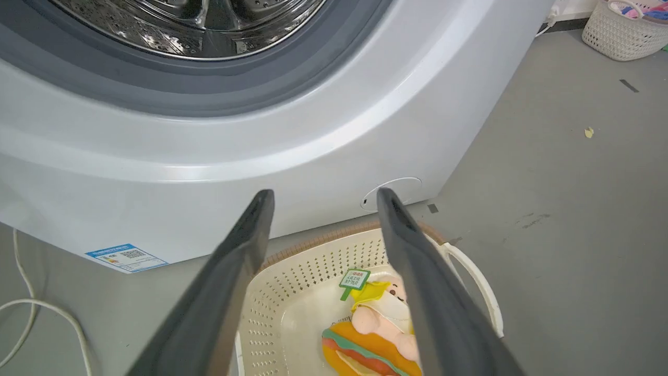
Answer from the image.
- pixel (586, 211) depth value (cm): 55.5
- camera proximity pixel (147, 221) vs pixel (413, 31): pixel (413, 31)
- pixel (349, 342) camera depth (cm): 35.6
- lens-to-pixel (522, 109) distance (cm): 72.3
